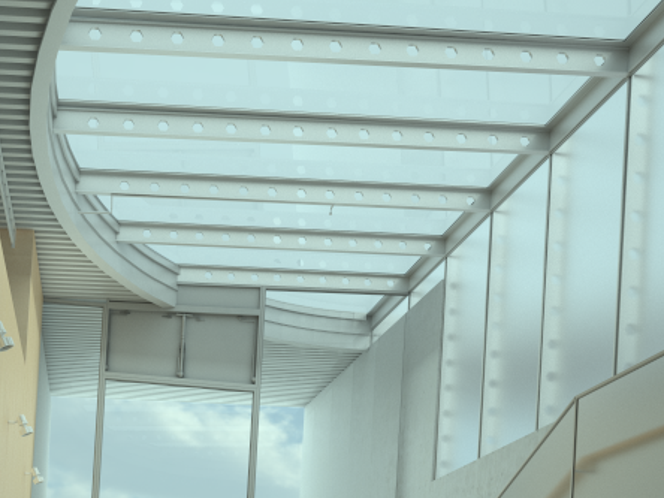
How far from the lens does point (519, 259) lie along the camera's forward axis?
13.0 meters

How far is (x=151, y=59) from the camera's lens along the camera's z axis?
432 inches

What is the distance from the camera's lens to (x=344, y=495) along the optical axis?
16.4 metres

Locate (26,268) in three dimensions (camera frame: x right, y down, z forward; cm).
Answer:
(-315, 19, 1350)

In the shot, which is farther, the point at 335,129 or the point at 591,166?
the point at 335,129

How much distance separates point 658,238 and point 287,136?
369 centimetres

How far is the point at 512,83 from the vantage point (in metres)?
11.6

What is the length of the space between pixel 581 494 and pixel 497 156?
285 inches

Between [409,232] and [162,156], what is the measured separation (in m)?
3.67

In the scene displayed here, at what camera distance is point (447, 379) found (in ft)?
49.1

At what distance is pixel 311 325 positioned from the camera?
17.0 metres

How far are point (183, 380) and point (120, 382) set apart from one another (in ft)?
2.62

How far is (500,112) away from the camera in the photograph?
1224cm

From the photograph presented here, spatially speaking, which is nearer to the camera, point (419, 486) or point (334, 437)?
point (419, 486)

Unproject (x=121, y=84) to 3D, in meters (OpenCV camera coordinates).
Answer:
(-1.77, -1.31, 11.45)

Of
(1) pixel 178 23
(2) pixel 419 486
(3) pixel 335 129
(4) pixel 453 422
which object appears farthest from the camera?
(2) pixel 419 486

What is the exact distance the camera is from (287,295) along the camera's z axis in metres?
17.1

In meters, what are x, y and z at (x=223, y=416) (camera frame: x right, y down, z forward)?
(-1.38, 2.08, 16.44)

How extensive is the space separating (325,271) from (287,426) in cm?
208

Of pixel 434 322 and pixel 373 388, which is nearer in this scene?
pixel 434 322

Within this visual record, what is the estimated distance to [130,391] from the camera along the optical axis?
16.3 m

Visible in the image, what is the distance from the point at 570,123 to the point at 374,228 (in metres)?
3.79

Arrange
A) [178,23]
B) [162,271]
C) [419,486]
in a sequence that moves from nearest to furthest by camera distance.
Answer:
1. [178,23]
2. [419,486]
3. [162,271]
